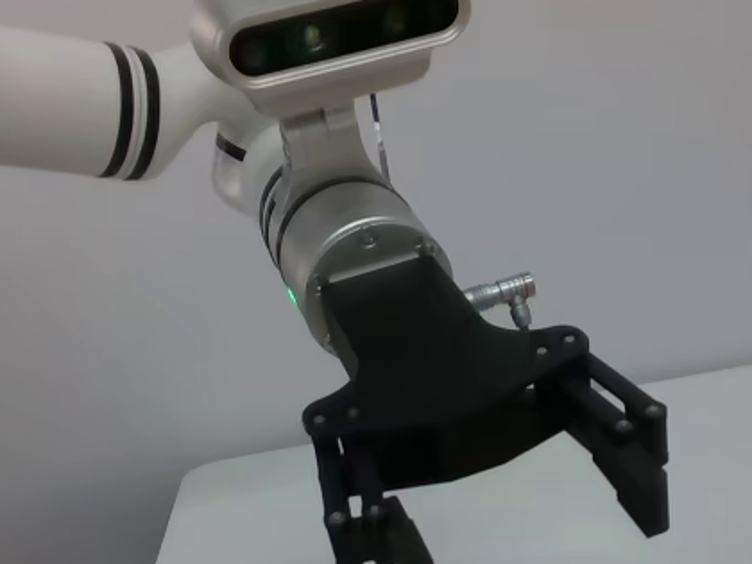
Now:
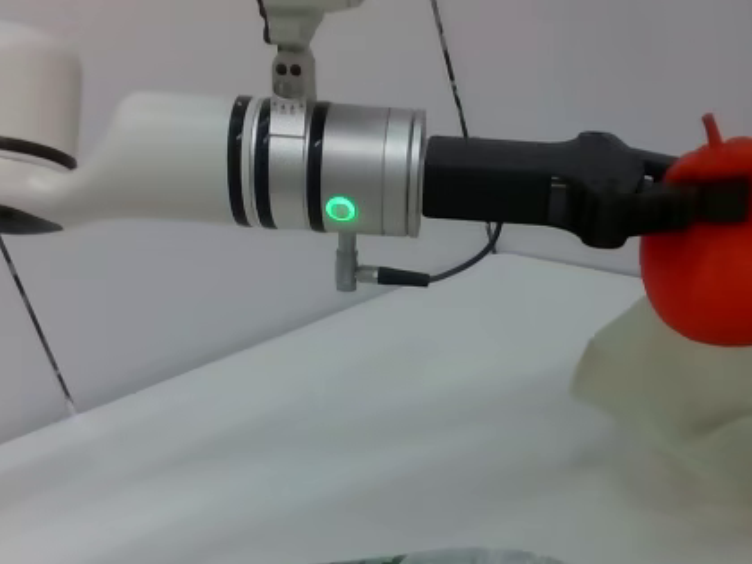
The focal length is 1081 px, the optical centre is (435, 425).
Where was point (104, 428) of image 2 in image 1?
hidden
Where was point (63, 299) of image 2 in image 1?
hidden
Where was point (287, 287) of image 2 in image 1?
[668, 330]
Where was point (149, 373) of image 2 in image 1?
hidden
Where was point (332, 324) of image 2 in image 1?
[708, 381]
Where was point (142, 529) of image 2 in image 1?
out of view
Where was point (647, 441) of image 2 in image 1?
out of view
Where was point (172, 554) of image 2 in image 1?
out of view
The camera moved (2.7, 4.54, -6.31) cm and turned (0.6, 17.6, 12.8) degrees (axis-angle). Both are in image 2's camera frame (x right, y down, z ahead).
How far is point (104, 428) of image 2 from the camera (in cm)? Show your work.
Same point in image 1: hidden, so can't triangulate
Depth by eye ≈ 83.8 cm
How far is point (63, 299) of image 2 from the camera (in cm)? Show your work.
Same point in image 1: hidden, so can't triangulate
Depth by eye ≈ 86.8 cm
